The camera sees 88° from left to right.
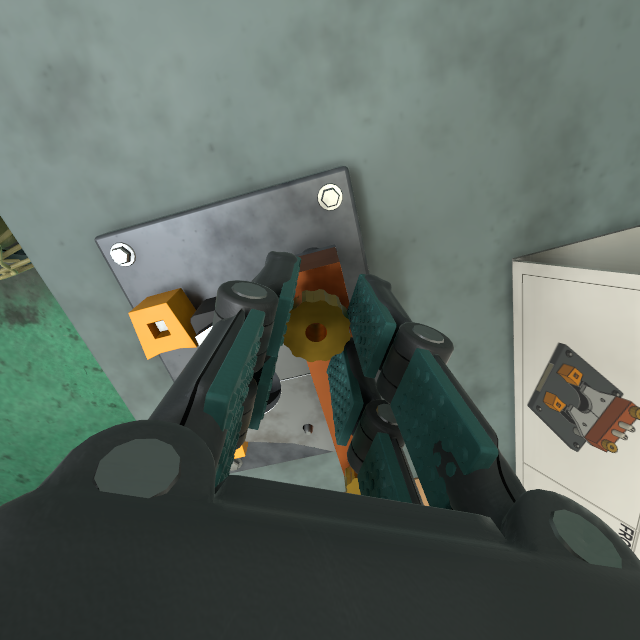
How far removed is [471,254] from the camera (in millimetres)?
245

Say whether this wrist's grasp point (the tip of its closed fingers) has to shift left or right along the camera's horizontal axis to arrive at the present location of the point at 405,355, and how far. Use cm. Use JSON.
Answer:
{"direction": "right", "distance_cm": 2.5}

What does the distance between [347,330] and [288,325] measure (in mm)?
23

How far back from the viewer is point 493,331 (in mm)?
274

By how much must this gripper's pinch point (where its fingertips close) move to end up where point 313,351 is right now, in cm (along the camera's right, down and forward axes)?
(-0.1, 0.6, 0.6)

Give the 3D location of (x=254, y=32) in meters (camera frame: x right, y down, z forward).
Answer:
(-0.037, -0.161, 0.186)

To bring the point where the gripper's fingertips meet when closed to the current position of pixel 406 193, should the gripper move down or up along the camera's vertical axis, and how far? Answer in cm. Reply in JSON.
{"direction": "up", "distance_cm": 9.3}

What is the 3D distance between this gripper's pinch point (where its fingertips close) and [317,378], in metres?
0.06

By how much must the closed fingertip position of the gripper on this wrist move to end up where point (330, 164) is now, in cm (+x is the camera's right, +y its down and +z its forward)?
(0.9, -10.9, 8.7)

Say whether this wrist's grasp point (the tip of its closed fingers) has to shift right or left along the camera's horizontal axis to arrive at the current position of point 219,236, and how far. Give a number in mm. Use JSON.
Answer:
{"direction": "left", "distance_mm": 63}

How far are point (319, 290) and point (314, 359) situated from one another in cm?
2.9

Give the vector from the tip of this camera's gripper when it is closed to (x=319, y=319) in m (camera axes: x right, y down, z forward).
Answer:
(0.002, -0.007, 0.000)

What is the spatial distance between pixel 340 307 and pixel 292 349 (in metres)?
0.03

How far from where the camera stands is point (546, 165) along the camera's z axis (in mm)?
220

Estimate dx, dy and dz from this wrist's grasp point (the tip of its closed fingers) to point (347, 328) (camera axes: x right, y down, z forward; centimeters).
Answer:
(1.3, -0.4, 0.2)

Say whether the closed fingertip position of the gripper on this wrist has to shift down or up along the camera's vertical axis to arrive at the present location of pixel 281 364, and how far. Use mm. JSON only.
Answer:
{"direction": "down", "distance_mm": 22}

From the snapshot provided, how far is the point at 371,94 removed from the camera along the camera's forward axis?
200 millimetres

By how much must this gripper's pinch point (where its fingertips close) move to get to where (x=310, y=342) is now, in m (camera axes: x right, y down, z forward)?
(-0.002, 0.002, 0.005)

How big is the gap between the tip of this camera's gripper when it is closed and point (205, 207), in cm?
13.1

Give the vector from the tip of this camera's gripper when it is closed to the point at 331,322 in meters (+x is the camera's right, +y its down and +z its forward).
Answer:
(0.006, -0.006, 0.001)
